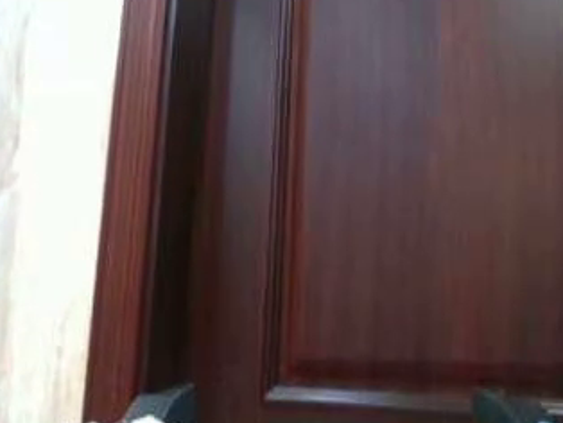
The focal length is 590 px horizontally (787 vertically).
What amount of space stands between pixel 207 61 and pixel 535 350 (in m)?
0.56

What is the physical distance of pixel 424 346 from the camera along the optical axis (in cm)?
73.1

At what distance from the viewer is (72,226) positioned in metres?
0.82

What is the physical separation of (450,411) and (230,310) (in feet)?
1.03

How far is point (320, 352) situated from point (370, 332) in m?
0.07

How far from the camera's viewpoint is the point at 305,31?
34.42 inches

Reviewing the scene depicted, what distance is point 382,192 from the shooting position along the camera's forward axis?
78.8 cm

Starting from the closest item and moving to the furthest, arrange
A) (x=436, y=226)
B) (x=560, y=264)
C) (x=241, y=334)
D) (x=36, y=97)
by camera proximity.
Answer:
(x=560, y=264), (x=436, y=226), (x=241, y=334), (x=36, y=97)

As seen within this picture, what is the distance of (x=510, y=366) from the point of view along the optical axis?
0.69 m

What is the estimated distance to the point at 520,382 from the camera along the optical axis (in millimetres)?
686

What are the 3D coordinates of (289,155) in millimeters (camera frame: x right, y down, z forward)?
(13, -61, 843)

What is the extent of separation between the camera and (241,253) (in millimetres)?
835

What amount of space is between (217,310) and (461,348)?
334 mm

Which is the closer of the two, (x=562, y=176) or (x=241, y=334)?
(x=562, y=176)

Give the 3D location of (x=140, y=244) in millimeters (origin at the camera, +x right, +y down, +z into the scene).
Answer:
(-179, 32, 757)

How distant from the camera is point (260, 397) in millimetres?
786

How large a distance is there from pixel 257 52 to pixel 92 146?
0.26 meters

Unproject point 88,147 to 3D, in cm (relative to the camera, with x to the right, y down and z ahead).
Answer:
(-27.3, -6.8, 84.1)

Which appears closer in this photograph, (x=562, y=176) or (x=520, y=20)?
(x=562, y=176)

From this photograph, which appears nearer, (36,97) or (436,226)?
(436,226)

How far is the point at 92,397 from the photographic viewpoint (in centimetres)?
73.2

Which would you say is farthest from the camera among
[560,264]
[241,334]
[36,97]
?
[36,97]

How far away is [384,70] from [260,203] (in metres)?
0.23
